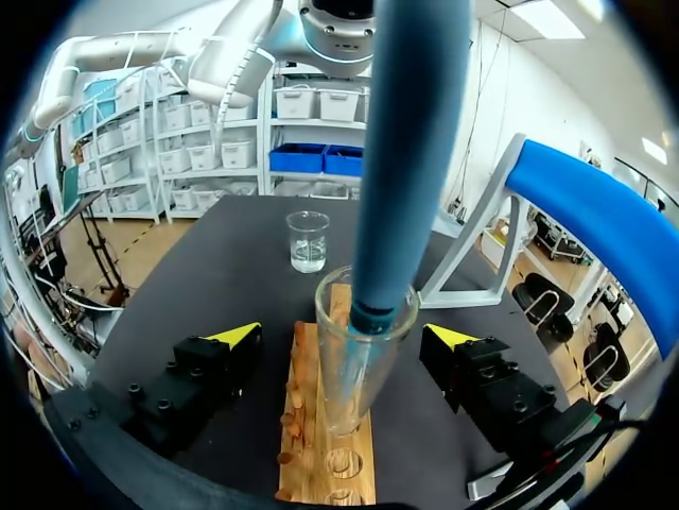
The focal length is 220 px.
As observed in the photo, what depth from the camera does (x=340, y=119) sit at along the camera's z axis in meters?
1.421

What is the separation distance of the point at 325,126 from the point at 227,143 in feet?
3.078

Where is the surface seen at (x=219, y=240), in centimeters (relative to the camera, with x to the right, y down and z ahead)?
(-25.8, -1.6, 41.2)

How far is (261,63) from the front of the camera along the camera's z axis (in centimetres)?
18.5

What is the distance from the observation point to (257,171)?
165.8 centimetres

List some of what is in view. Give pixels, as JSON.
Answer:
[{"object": "pipette", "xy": [408, 159]}, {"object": "rack", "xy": [319, 447]}, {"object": "test tube", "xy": [355, 356]}]

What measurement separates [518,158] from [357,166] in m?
1.499

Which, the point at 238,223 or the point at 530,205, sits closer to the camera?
the point at 238,223

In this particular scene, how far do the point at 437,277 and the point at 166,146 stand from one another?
280.6 cm

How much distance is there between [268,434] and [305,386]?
2.65 inches

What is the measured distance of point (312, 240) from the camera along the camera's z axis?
12.82 inches

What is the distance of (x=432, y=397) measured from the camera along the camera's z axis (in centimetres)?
19.5

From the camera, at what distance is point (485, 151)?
204.5cm

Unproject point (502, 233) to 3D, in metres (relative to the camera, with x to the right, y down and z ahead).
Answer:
(1.475, -0.141, 1.711)

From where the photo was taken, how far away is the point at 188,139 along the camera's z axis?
5.812ft

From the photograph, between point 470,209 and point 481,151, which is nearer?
point 481,151

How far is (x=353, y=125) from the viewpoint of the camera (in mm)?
1458
